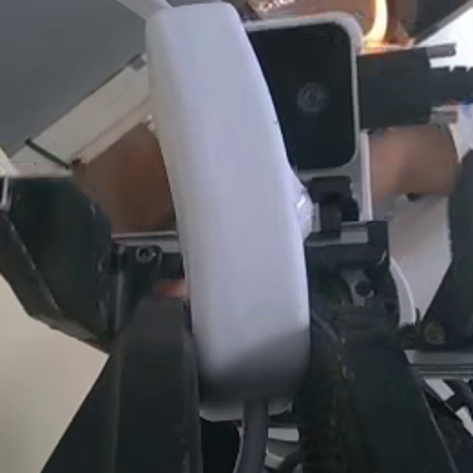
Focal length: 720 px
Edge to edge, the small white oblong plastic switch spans 15 mm.
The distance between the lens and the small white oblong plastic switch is 87 mm.
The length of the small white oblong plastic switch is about 54 mm.
